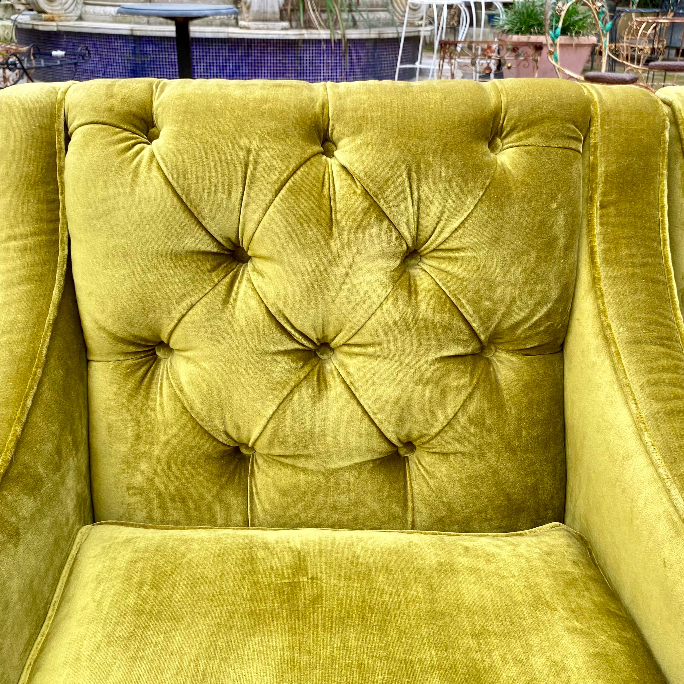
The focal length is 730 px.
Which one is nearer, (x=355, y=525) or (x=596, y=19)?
(x=355, y=525)

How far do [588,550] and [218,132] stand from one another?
72 centimetres

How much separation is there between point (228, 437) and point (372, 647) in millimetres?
364

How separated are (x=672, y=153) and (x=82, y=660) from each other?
978 mm

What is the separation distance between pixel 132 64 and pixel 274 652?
4624 mm

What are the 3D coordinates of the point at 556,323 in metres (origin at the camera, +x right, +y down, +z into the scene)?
(0.30, -0.03, 1.01)

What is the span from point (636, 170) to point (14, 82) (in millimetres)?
4127

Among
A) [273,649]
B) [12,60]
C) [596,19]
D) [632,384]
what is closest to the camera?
[273,649]

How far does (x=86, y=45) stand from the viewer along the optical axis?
4712 millimetres

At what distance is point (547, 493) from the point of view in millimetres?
1024

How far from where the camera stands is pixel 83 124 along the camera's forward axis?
951 mm

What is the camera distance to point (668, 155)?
3.36 ft

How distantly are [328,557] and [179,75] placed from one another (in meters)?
3.37

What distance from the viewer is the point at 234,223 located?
0.96 metres

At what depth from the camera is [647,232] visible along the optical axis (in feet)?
3.24

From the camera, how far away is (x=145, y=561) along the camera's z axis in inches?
33.9

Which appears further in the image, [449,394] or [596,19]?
[596,19]

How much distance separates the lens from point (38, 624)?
82cm

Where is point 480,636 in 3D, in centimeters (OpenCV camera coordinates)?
(15, 31, 77)

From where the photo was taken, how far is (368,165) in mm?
953

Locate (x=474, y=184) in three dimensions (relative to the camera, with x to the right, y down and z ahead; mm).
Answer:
(176, -208, 962)

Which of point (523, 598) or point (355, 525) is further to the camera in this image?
point (355, 525)

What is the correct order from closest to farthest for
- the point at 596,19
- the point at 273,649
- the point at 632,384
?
the point at 273,649, the point at 632,384, the point at 596,19
